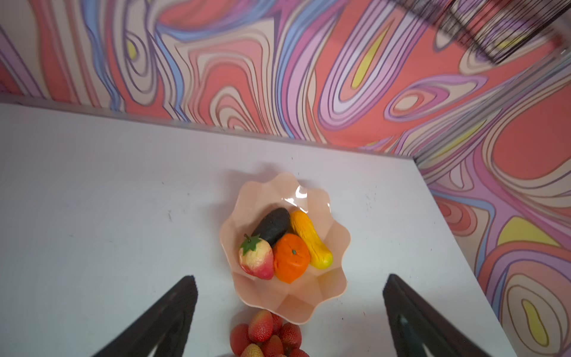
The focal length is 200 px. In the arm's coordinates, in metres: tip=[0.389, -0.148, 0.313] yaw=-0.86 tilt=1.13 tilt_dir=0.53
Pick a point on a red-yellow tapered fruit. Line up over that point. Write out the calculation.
Red-yellow tapered fruit: pixel (256, 259)
Going straight down, the gripper lands at: (217, 319)
Offset right in the image ≈ 0.039 m
Offset up in the image ≈ 0.070 m
Image right, in the arm's axes = (cos(yaw), sin(yaw)) = (cos(-0.86), sin(-0.86)) = (0.652, -0.758)
Image up, in the arm's axes = (-sin(yaw), cos(yaw)) = (0.758, 0.652)
Move = offset right × image right + offset up × image up = 0.039 × (0.652, -0.758) + 0.070 × (0.758, 0.652) = (0.078, 0.016) m
New position = tip + move = (0.389, -0.148) + (0.078, 0.016) = (0.467, -0.132) m
Distance to move = √(0.078² + 0.016²) = 0.080 m
Lined up before moving (within 0.02 m)? 0.080 ≥ 0.02, so no
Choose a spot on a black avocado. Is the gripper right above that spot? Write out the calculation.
Black avocado: pixel (271, 227)
Going straight down, the gripper lands at: (217, 319)
Offset right in the image ≈ 0.069 m
Offset up in the image ≈ 0.134 m
Image right, in the arm's axes = (cos(yaw), sin(yaw)) = (cos(-0.86), sin(-0.86)) = (0.652, -0.758)
Image up, in the arm's axes = (-sin(yaw), cos(yaw)) = (0.758, 0.652)
Move = offset right × image right + offset up × image up = 0.069 × (0.652, -0.758) + 0.134 × (0.758, 0.652) = (0.147, 0.035) m
New position = tip + move = (0.389, -0.148) + (0.147, 0.035) = (0.536, -0.113) m
Distance to move = √(0.147² + 0.035²) = 0.151 m
Lined up (within 0.02 m)? 0.151 ≥ 0.02, so no
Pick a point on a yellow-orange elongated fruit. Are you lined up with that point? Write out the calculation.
Yellow-orange elongated fruit: pixel (310, 244)
Going straight down, the gripper lands at: (217, 319)
Offset right in the image ≈ 0.147 m
Offset up in the image ≈ 0.111 m
Image right, in the arm's axes = (cos(yaw), sin(yaw)) = (cos(-0.86), sin(-0.86)) = (0.652, -0.758)
Image up, in the arm's axes = (-sin(yaw), cos(yaw)) = (0.758, 0.652)
Move = offset right × image right + offset up × image up = 0.147 × (0.652, -0.758) + 0.111 × (0.758, 0.652) = (0.180, -0.039) m
New position = tip + move = (0.389, -0.148) + (0.180, -0.039) = (0.569, -0.187) m
Distance to move = √(0.180² + (-0.039)²) = 0.184 m
Lined up (within 0.02 m)? 0.184 ≥ 0.02, so no
